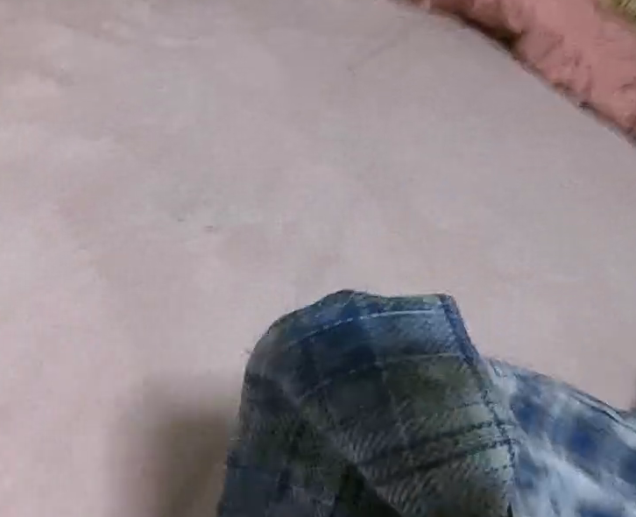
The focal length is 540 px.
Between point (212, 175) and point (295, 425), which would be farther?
point (212, 175)

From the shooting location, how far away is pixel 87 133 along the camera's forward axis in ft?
1.051

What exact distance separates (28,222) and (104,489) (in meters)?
0.148

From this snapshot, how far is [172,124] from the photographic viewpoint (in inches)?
13.82

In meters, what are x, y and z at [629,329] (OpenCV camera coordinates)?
(0.243, 0.050, 0.371)

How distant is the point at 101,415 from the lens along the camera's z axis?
0.675 feet

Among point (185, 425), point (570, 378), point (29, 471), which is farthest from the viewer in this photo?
point (570, 378)

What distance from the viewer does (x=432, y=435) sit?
0.088 m

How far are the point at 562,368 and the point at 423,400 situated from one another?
0.863 feet

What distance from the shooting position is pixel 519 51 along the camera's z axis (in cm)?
71.9

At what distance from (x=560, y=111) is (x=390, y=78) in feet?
0.919

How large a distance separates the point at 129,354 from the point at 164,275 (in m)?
0.049

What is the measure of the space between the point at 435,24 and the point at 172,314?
620mm

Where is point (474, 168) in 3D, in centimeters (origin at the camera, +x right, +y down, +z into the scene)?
(13.0, -8.0, 44.7)

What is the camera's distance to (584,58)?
68.7 cm

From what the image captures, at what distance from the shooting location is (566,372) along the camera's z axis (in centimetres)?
31.1

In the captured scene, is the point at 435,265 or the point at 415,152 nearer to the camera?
the point at 435,265

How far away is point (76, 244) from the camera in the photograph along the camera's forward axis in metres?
0.261

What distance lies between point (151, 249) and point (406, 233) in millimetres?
164

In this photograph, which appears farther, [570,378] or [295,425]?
[570,378]

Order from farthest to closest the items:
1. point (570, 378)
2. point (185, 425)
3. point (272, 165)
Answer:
point (272, 165)
point (570, 378)
point (185, 425)

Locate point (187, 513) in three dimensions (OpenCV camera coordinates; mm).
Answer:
(-55, 94, 189)

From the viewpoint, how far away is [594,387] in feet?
1.017
